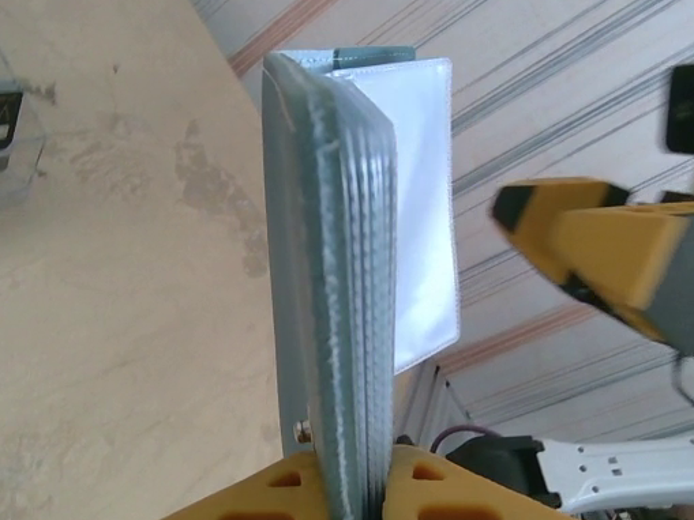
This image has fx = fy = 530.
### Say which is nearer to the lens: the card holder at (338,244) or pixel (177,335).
the card holder at (338,244)

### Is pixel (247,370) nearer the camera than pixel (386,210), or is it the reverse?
pixel (386,210)

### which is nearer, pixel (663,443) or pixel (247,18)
pixel (663,443)

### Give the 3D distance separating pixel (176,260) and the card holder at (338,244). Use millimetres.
approximately 392 mm

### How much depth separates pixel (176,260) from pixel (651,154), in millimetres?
approximately 217 mm

